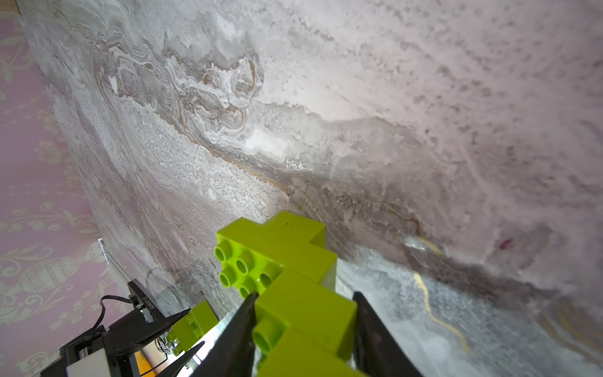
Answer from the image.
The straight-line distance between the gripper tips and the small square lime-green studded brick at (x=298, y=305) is 21mm.
